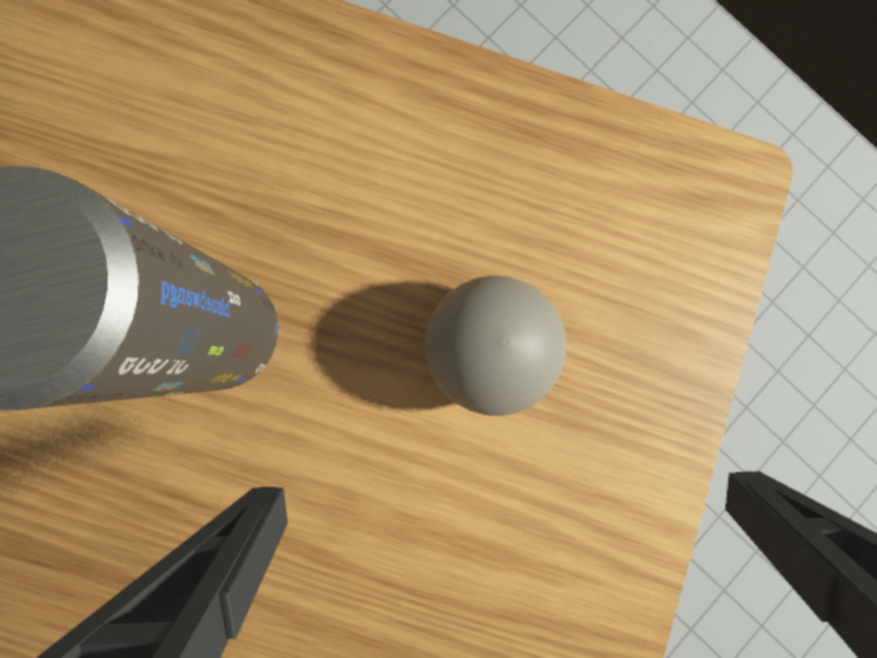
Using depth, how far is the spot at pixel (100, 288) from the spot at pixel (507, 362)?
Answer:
0.127 m
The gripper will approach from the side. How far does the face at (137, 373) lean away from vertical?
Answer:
0 deg
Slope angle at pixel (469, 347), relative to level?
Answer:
27 deg
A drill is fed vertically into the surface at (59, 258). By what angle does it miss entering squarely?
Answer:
0 deg
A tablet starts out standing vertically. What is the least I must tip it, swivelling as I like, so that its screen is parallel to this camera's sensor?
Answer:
85 deg
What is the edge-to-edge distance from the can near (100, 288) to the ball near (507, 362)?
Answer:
0.065 m
